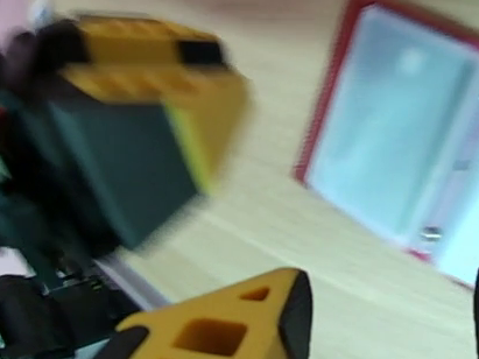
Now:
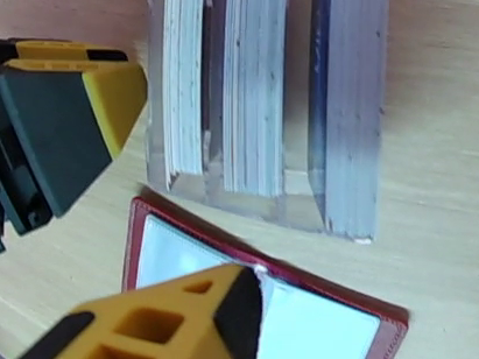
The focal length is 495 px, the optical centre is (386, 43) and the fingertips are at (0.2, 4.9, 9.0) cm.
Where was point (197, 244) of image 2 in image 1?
[428, 31]
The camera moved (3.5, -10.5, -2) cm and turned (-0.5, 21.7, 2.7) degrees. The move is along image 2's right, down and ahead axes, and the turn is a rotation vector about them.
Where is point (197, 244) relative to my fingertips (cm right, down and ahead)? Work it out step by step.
In image 1: (428, 31)
Lens distortion: too large to triangulate
Estimated depth ≈ 21.7 cm
Right of the camera ≈ -9.4 cm
Down from the camera ≈ 10.0 cm
From the fingertips = (right, down, depth) - fingertips = (-9.4, 10.0, 21.7) - (0.2, 4.9, 9.0) = (-9.6, 5.1, 12.7) cm
Between the fingers? no
